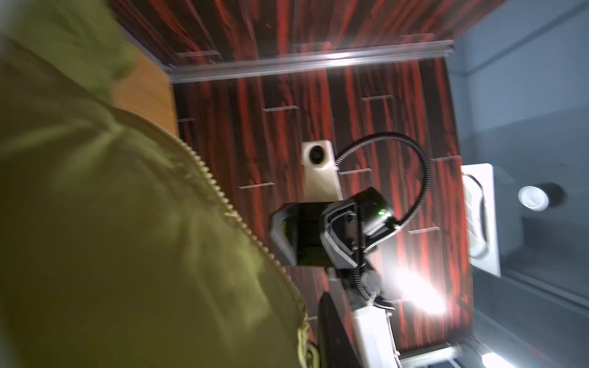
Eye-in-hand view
What depth does the camera see the surface at (160, 79) at? Answer in a sentence.
Answer: From the viewpoint of this photo, the surface at (160, 79) is 55.5 centimeters away.
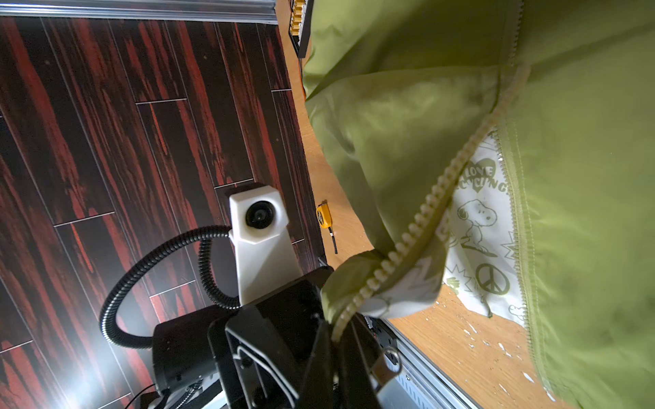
What depth does the camera see the surface at (441, 335) at? Answer in a sentence.
Answer: From the viewpoint of this photo, the surface at (441, 335) is 33.6 centimeters away.
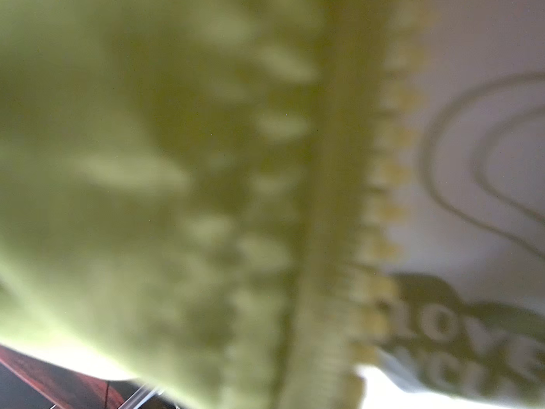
What depth does the camera see the surface at (37, 406) at? Answer in a sentence.
Answer: From the viewpoint of this photo, the surface at (37, 406) is 53.3 centimeters away.
